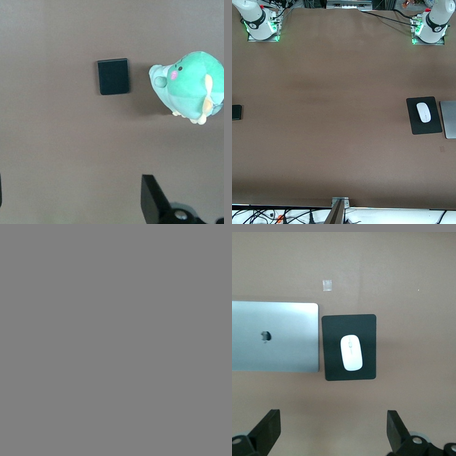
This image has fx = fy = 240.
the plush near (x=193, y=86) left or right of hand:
Right
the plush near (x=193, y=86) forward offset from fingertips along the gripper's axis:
0.252 m
